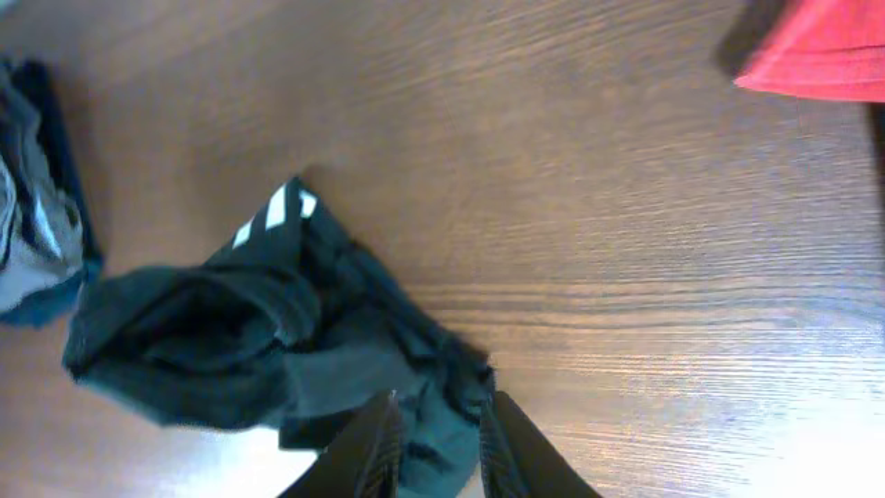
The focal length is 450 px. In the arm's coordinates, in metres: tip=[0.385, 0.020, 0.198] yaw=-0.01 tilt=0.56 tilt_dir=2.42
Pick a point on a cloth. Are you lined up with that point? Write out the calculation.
Cloth: at (259, 338)
Spot straight below the gripper: (581, 282)
Error right in the image ≈ -0.181 m
Error up in the image ≈ -0.036 m
Image right, in the arm's axes = (cos(yaw), sin(yaw)) = (cos(-0.01), sin(-0.01)) = (1.000, -0.010)
Image up, in the arm's axes = (-sin(yaw), cos(yaw)) = (0.010, 1.000)
Move = error right · image right + error up · image up = -0.181 · (1.000, -0.010) + (-0.036) · (0.010, 1.000) = (-0.181, -0.034) m
Goal = tip + move = (0.385, 0.020) + (-0.181, -0.034) = (0.204, -0.014) m
Length of the move = √((-0.181)² + (-0.034)²) = 0.184 m
Lined up (within 0.02 m)? 0.184 ≥ 0.02, so no
